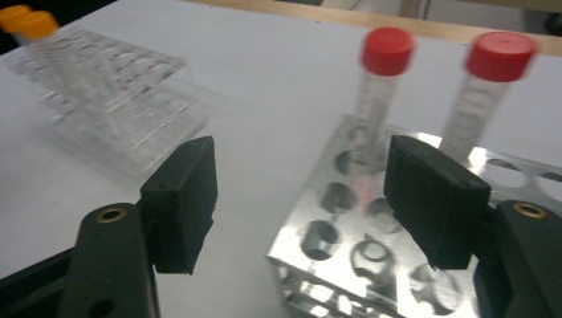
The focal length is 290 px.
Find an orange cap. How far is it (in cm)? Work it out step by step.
Location: (37, 23)
Endpoints: (22, 32), (52, 17)
Size in pixels = sqrt((52 - 22)^2 + (32 - 17)^2) = 34 px
Real size: about 2.2 cm
Distance from the camera = focal length * real size / size in pixels = 290 * 2.2 / 34 = 18.8 cm
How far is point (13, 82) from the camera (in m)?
0.374
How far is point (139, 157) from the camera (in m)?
0.261
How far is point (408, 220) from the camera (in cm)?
9.1
